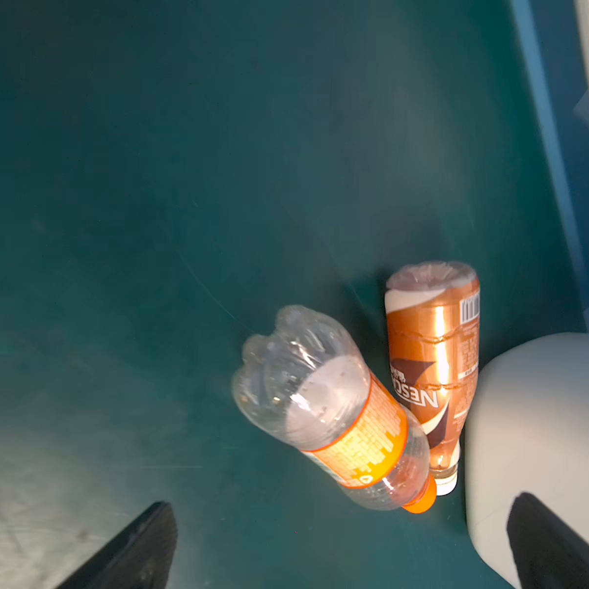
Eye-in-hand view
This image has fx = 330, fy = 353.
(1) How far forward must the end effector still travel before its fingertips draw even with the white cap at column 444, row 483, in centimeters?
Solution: 10.5 centimeters
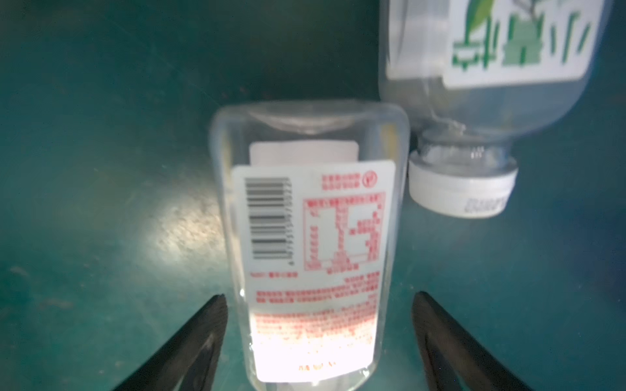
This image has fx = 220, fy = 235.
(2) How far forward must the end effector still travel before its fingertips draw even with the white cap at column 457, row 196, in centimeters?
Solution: 1.7 centimeters
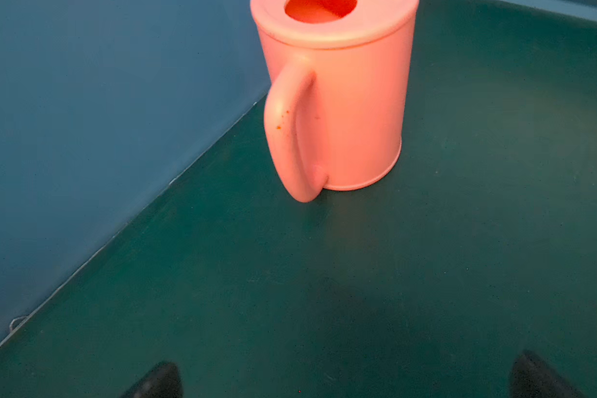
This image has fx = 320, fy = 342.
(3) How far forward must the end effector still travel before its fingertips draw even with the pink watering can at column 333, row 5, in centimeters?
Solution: 15.2 centimeters
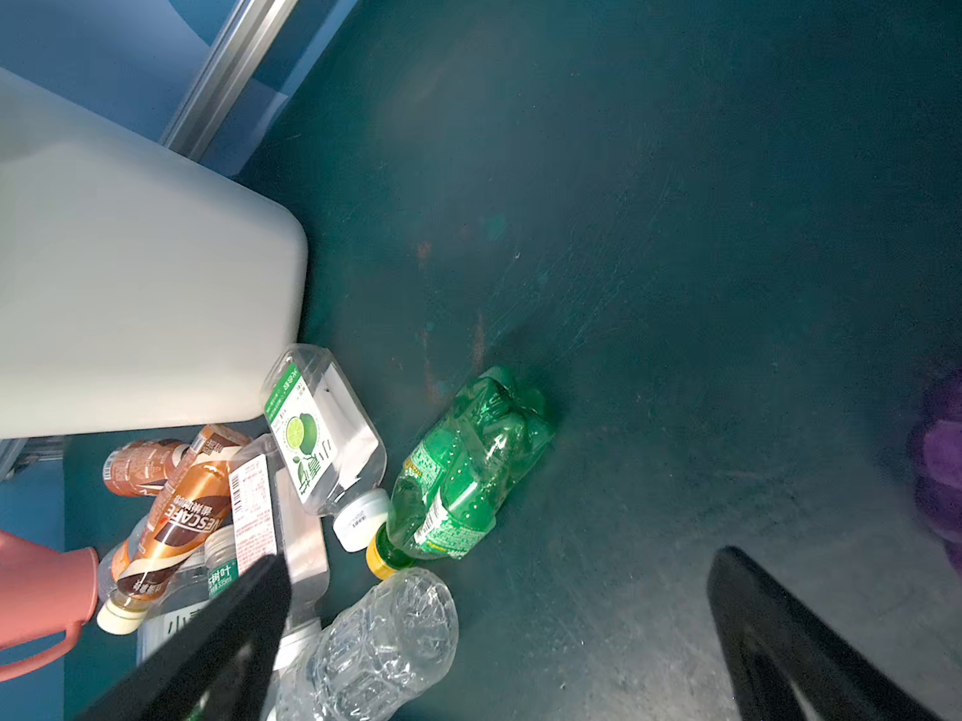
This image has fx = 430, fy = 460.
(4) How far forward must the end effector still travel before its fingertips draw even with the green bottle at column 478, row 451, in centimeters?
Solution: 11.5 centimeters
